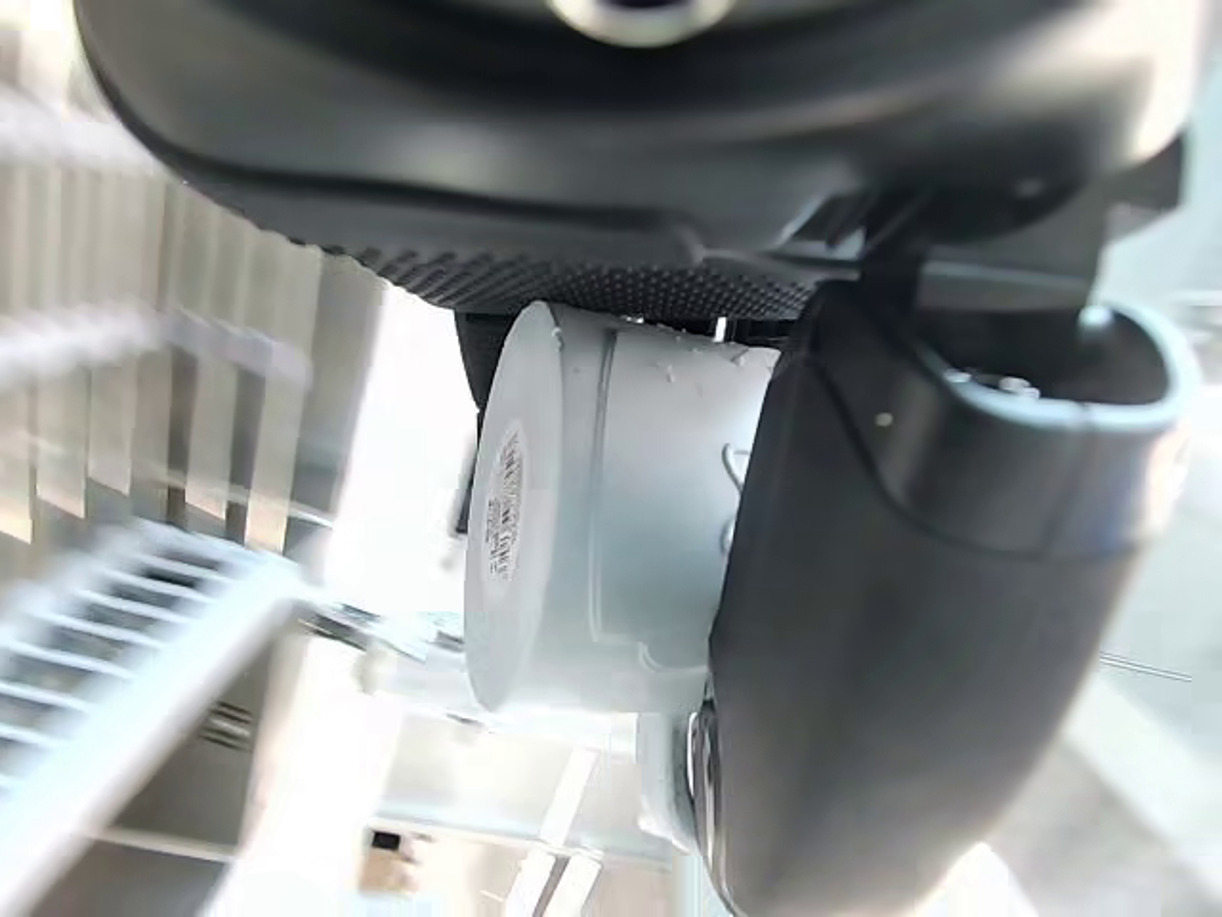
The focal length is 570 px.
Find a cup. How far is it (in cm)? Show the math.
Pixel: (592, 516)
Edge pixels: (558, 708), (644, 326)
Size in the image = √((644 - 558)² + (708 - 326)²) = 392 px
Actual size ≈ 5.1 cm
Distance from the camera = focal length · actual size / size in the image = 570 · 5.1 / 392 = 7.4 cm
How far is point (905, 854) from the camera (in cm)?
6.2
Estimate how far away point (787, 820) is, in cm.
6.4
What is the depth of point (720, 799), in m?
0.073
